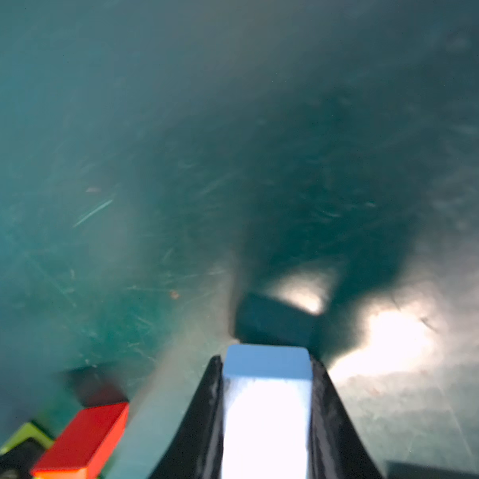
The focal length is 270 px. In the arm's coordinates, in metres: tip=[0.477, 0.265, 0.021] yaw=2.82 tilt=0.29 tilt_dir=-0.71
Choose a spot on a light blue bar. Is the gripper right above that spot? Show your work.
Light blue bar: at (268, 360)
Where the gripper would land: (266, 389)
Error right in the image ≈ 0.000 m
Error up in the image ≈ 0.015 m
Image right, in the arm's axes = (cos(yaw), sin(yaw)) = (cos(2.82), sin(2.82)) = (-0.949, 0.316)
Image up, in the arm's axes = (-sin(yaw), cos(yaw)) = (-0.316, -0.949)
Move = error right × image right + error up × image up = 0.000 × (-0.949, 0.316) + 0.015 × (-0.316, -0.949) = (-0.005, -0.014) m
Goal = tip + move = (0.477, 0.265) + (-0.005, -0.014) = (0.472, 0.251) m
Distance to move = √((-0.005)² + (-0.014)²) = 0.015 m
Lined up (within 0.02 m)? 0.015 < 0.02, so yes
